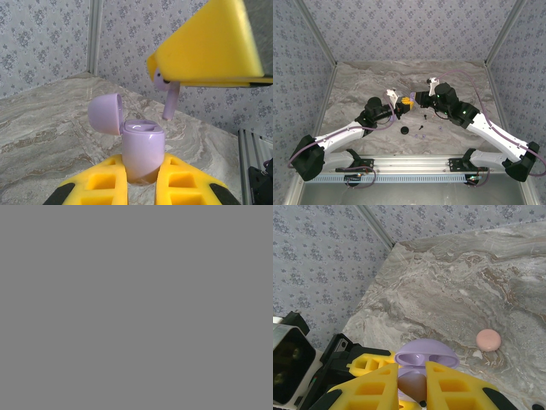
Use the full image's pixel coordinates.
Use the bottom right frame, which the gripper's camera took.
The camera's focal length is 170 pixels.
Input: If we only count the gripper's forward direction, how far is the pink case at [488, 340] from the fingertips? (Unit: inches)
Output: About 9 in.
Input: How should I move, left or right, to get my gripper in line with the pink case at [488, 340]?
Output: Right.
